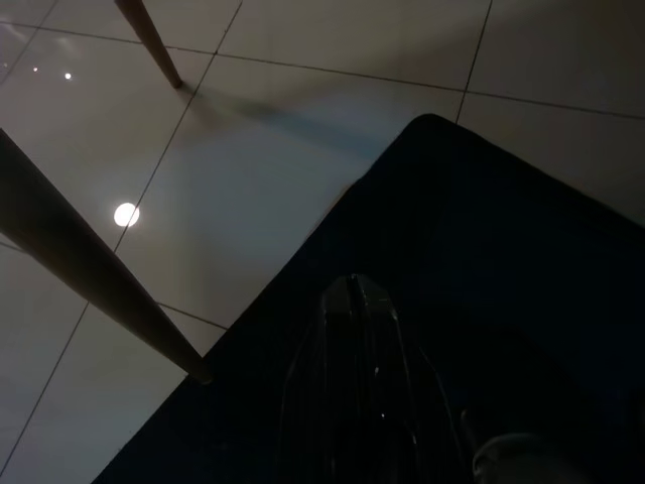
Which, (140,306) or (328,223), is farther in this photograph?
(328,223)

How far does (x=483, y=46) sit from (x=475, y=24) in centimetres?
6.2

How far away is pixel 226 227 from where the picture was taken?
814 mm

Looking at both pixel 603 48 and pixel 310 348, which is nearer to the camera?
pixel 310 348

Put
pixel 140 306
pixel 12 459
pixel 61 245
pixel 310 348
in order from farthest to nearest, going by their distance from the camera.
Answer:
pixel 12 459, pixel 140 306, pixel 61 245, pixel 310 348

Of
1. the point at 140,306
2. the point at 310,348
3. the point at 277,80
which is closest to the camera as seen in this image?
the point at 310,348

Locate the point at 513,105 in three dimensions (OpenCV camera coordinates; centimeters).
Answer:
(37.7, -27.6, 82.5)

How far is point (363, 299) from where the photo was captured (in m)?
0.089

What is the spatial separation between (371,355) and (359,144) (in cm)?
79.1

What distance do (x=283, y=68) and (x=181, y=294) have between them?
544mm

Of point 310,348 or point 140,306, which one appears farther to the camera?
point 140,306

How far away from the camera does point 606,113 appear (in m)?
0.810

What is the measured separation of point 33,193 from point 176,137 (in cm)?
69.9

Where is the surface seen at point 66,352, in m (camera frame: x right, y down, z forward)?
(-0.497, 0.211, 0.769)

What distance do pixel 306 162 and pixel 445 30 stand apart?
0.429 m

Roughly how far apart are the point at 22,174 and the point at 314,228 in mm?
561

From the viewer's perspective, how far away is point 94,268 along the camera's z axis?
1.029 feet

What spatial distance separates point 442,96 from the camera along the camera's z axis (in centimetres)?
84.5

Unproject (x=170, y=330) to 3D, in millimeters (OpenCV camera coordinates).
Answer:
(-177, 101, 461)

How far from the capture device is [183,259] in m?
0.802

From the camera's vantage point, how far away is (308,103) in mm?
881

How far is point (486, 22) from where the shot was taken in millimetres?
883

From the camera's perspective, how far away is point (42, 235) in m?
0.267
